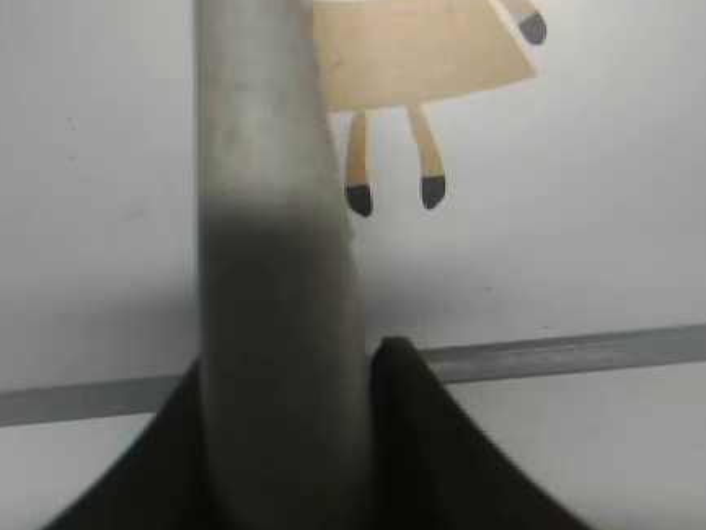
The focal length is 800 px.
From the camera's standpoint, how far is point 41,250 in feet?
0.592

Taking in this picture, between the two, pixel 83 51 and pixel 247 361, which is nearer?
pixel 247 361

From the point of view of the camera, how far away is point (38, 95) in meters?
0.175

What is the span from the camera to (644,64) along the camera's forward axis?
0.545ft

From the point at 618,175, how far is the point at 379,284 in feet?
0.181

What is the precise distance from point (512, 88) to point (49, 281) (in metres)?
0.112

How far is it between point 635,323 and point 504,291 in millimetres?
28

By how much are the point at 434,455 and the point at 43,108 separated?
13.0cm

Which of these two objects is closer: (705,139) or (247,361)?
(247,361)

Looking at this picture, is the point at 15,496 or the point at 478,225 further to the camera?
the point at 15,496

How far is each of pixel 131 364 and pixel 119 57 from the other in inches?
2.72

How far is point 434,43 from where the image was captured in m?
0.168

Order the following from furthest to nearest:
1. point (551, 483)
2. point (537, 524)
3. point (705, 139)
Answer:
point (551, 483) → point (705, 139) → point (537, 524)

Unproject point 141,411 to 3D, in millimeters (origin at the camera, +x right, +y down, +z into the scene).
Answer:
(-49, 34, 186)

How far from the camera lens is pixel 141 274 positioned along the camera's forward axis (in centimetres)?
18.0

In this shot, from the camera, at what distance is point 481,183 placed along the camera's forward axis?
17.2cm

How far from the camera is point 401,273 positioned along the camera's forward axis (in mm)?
176

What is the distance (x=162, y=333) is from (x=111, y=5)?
73mm

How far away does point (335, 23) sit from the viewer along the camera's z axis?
0.168 meters

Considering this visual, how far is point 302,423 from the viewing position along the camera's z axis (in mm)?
84

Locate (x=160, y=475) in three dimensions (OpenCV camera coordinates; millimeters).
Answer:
(-20, 22, 83)

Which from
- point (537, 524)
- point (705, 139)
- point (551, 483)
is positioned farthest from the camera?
point (551, 483)

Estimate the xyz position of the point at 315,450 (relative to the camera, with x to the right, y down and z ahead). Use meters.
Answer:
(-0.004, 0.019, 0.083)
